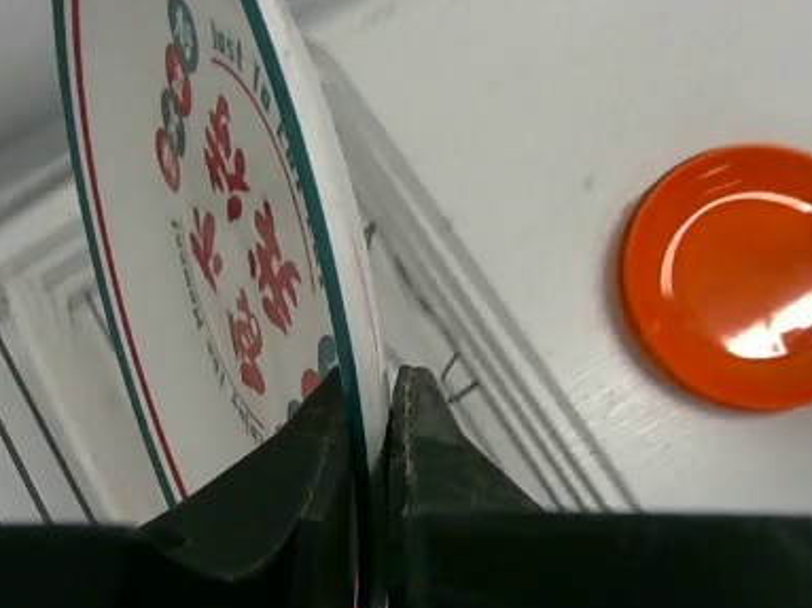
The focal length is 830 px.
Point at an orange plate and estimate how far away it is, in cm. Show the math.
Pixel: (764, 278)
Edge pixels: (763, 147), (763, 409)
Apparent size = 409 - 147 = 262 px
Actual size ≈ 15.0 cm
Depth = focal length · actual size / apparent size = 830 · 15.0 / 262 = 47.5 cm
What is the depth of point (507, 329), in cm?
47.9
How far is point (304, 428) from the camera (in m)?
0.110
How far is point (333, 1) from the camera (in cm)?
52.9
